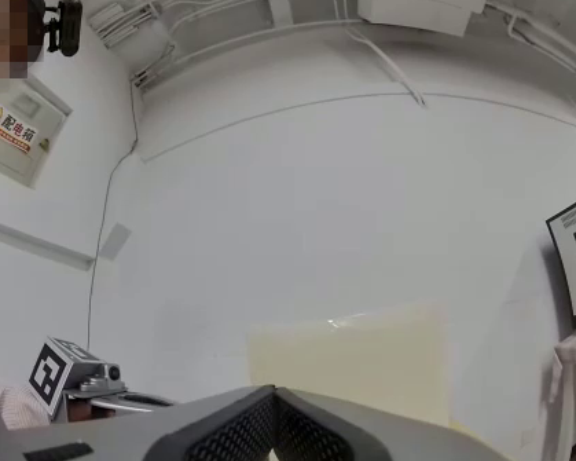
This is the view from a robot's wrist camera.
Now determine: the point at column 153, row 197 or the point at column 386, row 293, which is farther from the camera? the point at column 153, row 197
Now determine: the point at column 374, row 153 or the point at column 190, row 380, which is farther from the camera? the point at column 374, row 153
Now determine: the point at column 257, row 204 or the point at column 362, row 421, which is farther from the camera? the point at column 257, row 204
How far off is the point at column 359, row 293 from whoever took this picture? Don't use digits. sixty-five centimetres
